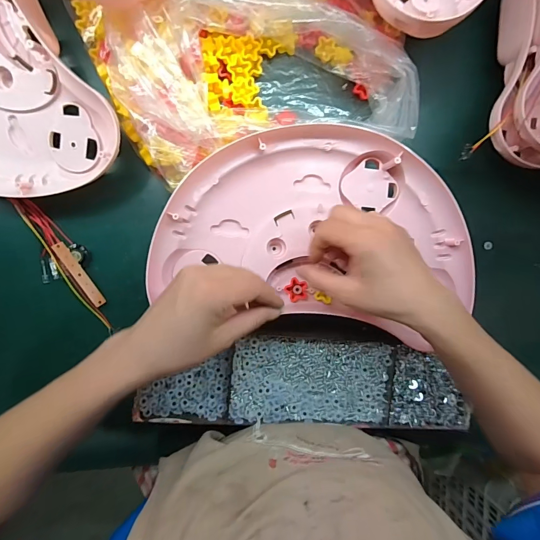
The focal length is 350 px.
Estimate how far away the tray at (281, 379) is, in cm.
40.8
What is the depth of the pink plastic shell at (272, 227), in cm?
37.7
